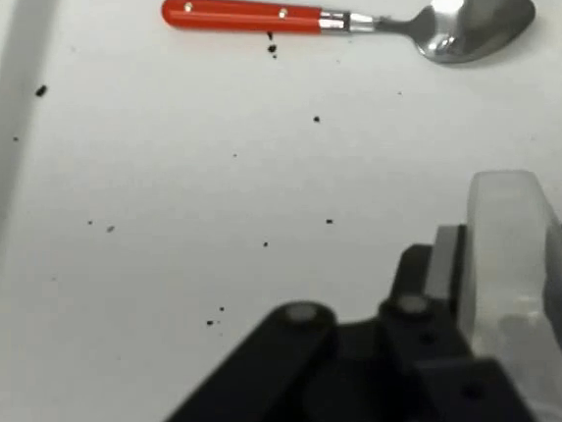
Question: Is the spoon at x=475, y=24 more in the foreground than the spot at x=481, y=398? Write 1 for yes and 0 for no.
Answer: 0

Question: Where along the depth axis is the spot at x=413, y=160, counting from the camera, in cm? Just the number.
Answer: 35.3

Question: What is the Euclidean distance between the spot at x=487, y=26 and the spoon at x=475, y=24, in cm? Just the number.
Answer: 0.7

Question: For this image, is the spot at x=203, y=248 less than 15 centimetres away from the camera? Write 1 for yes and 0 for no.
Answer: 0

